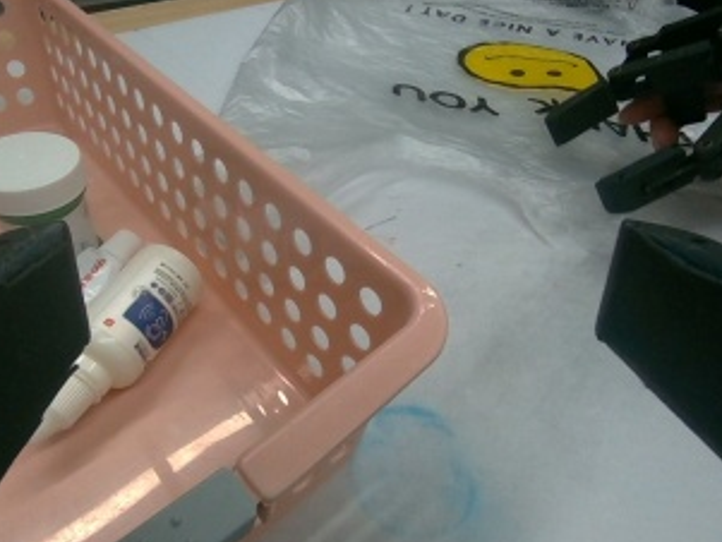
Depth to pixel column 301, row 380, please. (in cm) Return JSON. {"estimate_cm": 19}
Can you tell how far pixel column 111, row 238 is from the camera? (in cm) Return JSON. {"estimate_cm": 22}
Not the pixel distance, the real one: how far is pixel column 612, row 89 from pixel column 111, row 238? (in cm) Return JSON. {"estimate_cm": 29}
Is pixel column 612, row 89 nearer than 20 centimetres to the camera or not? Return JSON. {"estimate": false}
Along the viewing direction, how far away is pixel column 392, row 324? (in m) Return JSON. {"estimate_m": 0.14}
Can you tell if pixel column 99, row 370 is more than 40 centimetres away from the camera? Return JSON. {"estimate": false}
